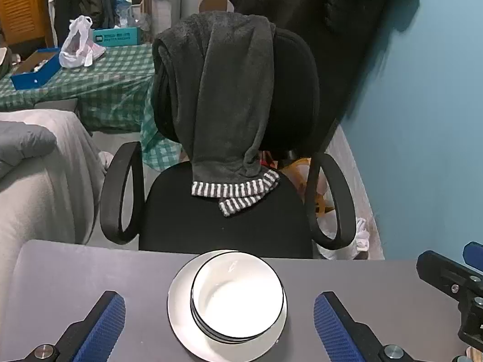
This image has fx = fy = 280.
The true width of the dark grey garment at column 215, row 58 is 265 millimetres.
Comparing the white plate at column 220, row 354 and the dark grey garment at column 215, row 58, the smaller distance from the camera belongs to the white plate.
